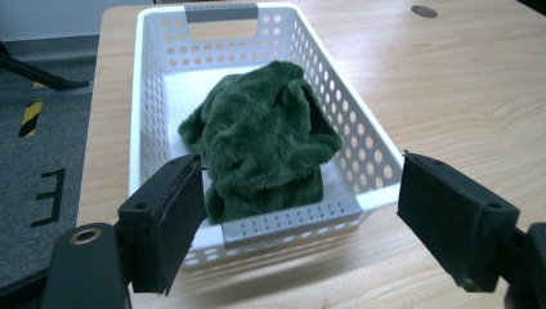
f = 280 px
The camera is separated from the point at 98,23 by 125.8 centimeters.
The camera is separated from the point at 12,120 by 103.7 centimeters.
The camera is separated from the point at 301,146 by 19.0 centimeters.
